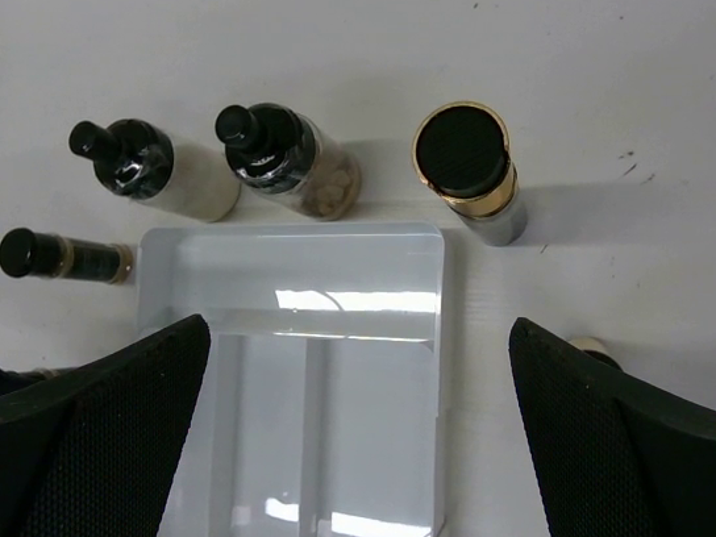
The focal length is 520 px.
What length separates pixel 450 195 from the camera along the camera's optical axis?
0.780ft

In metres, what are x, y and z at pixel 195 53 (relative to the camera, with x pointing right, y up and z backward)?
(-0.158, 0.210, -0.504)

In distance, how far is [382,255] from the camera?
1.354ft

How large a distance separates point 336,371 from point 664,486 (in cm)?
35.8

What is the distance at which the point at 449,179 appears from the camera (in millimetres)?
227

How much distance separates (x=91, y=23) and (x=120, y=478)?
60.5 cm

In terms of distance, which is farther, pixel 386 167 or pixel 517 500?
pixel 386 167

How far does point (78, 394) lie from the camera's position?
0.295 feet

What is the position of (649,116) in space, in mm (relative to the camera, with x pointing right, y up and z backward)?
(205, 107, -351)

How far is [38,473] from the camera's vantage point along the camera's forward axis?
0.256ft

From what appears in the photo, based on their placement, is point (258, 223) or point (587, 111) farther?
point (258, 223)

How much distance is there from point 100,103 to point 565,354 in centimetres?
56.8

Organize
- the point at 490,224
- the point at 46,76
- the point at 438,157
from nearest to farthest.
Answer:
the point at 438,157, the point at 490,224, the point at 46,76

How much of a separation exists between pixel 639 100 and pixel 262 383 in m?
0.363

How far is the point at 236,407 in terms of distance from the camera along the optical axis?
1.464 feet

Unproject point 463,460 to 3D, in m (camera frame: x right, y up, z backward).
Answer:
(0.078, -0.140, -0.377)

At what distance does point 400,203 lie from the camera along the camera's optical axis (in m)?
0.413

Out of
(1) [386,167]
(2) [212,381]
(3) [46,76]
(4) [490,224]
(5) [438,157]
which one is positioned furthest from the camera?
(3) [46,76]

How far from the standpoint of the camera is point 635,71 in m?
0.357

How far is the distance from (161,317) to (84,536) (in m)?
0.403

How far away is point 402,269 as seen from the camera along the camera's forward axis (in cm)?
40.5

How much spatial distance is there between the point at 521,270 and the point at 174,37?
0.408 metres

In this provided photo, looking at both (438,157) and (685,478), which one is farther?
(438,157)
